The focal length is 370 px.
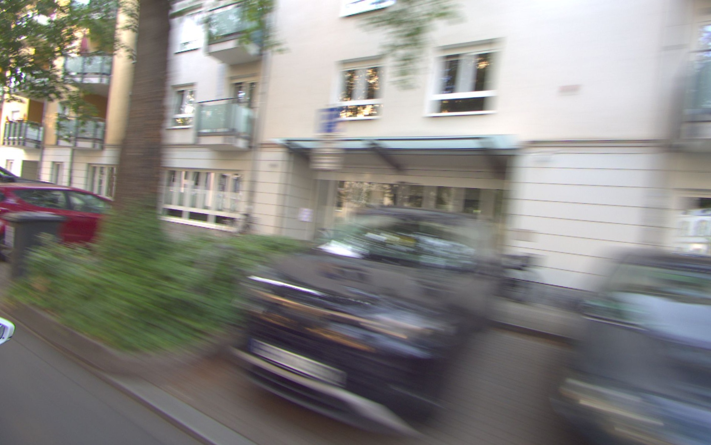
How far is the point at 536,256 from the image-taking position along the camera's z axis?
24.3 feet

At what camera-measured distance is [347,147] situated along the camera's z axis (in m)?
9.79

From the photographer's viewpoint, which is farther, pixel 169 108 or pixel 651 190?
pixel 651 190

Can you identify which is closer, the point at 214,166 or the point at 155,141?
the point at 155,141

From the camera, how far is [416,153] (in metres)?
8.80

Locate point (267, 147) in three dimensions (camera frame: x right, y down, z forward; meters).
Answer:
(-2.82, -2.55, 11.42)

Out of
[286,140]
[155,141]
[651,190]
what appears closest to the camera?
[155,141]

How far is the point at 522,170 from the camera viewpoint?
7665 mm

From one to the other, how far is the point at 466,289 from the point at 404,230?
3.66 feet

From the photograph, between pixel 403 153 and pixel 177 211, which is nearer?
pixel 403 153

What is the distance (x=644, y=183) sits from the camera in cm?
666

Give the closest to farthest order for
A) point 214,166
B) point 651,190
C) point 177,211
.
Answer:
point 651,190 → point 214,166 → point 177,211

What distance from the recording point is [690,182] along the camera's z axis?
6331 mm

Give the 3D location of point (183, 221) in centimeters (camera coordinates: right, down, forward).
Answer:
(-650, -38, 1371)

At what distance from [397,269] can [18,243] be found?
6020 millimetres

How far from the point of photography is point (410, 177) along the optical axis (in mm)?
10433

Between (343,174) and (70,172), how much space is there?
50.0ft

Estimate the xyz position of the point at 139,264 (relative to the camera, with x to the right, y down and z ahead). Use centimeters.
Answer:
(-241, 34, 404)

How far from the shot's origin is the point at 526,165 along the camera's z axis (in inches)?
301

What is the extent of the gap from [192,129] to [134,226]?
1092 cm

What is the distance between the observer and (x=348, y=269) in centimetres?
306

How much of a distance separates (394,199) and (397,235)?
997 centimetres

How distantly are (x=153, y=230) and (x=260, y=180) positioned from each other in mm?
7311
